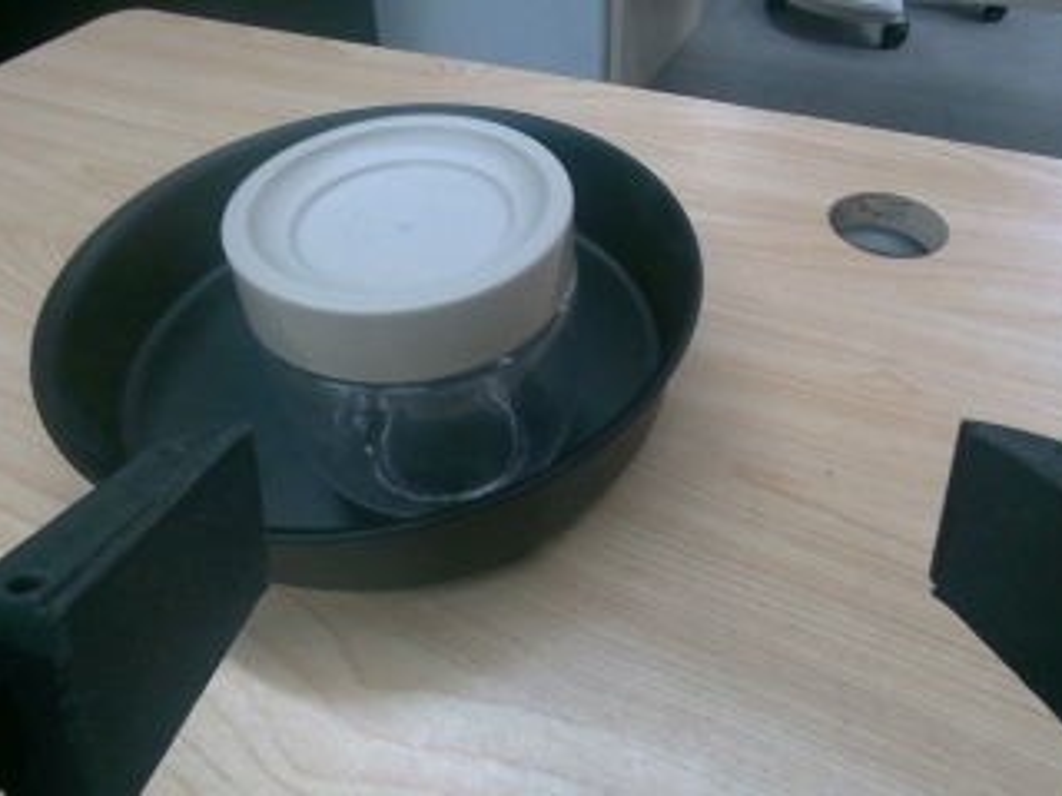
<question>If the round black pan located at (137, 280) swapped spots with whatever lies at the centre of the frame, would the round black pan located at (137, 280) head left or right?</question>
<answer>right</answer>
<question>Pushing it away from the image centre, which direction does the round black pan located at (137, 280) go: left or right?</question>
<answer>left</answer>
